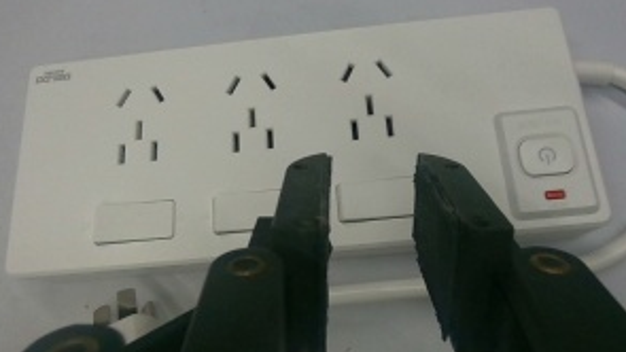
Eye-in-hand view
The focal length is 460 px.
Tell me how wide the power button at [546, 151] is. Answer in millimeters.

17 mm wide.

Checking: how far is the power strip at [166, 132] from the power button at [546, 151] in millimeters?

It's about 138 mm.

